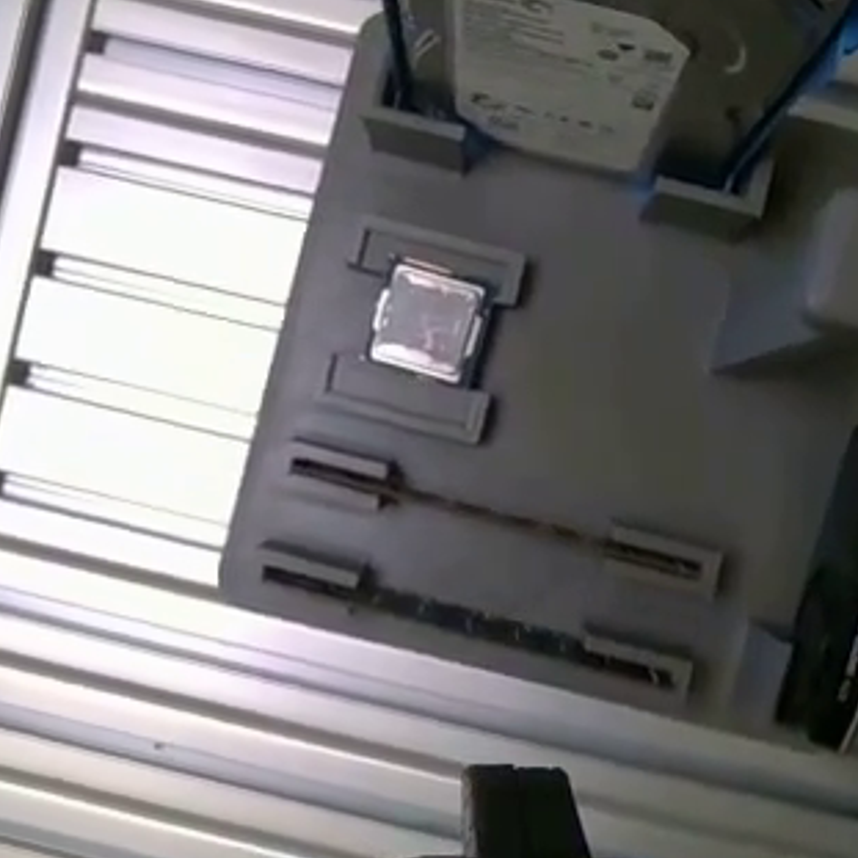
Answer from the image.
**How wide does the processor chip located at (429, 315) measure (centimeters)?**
About 3.6 centimeters.

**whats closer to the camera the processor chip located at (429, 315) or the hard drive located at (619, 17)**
The hard drive.

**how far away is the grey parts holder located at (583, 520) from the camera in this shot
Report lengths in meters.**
About 0.366 meters.

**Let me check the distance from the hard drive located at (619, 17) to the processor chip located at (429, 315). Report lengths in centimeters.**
About 12.7 centimeters.

